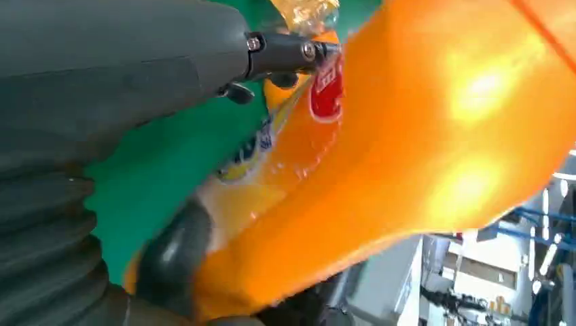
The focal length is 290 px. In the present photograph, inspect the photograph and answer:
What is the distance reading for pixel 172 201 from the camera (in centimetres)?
28.8

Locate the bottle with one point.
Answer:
(421,136)

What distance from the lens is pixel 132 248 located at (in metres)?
0.26

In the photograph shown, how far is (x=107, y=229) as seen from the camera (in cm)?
24.4

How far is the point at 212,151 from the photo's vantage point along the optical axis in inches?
12.49

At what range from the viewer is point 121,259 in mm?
257

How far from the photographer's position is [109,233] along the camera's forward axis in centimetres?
24.5
